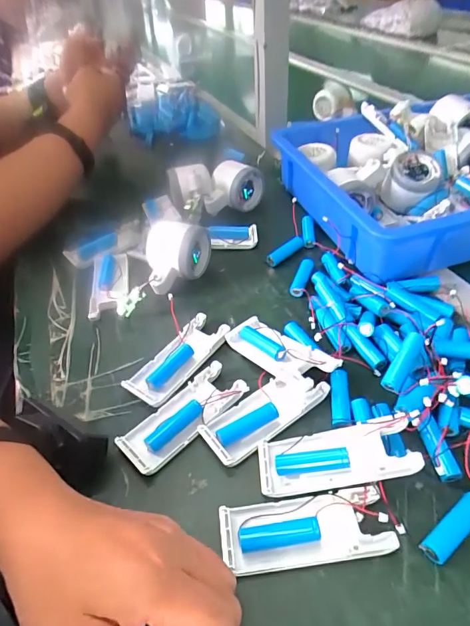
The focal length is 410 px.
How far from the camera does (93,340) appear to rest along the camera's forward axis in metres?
0.40

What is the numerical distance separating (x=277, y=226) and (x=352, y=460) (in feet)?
1.13

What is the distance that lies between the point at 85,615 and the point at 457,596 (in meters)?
0.20

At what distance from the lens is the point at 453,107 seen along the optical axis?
1.801ft

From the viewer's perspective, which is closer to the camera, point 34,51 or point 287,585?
point 287,585

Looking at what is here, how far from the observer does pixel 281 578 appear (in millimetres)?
247

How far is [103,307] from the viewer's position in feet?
1.39

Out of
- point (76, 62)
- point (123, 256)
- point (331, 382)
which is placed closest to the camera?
point (331, 382)

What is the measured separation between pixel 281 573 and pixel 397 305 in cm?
24.7

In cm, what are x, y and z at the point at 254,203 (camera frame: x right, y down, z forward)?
(2.7, -15.0, 55.4)

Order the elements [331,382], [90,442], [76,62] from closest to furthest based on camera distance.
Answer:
1. [90,442]
2. [331,382]
3. [76,62]

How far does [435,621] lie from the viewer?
0.23 meters

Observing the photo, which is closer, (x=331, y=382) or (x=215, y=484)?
(x=215, y=484)

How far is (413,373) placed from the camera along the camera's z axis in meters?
0.32

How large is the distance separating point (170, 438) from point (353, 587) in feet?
0.51

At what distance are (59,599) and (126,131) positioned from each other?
763 mm

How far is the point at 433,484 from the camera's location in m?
0.28

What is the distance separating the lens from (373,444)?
27.3 centimetres

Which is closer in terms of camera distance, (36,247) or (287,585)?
(287,585)

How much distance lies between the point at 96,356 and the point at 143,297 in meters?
0.07

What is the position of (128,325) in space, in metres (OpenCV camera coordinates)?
(-0.110, 0.013, 0.419)

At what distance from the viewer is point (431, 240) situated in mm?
379

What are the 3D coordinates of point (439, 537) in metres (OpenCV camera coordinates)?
(0.125, 0.137, 0.247)
